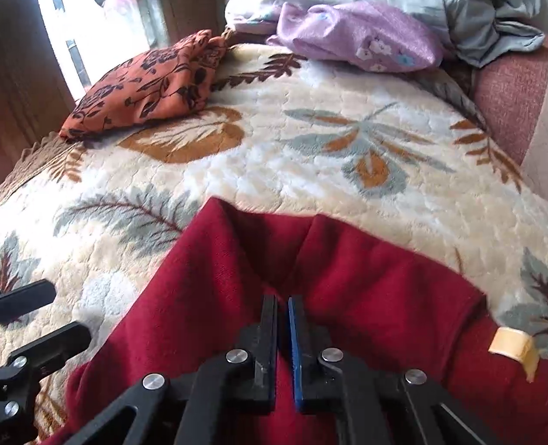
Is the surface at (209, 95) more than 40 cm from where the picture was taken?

No

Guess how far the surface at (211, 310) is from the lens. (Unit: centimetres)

About 12.2 cm.

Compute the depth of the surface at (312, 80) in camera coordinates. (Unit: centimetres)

The depth is 31.5 cm.

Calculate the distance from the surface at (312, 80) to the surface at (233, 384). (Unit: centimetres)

Best guess: 34.7 cm.

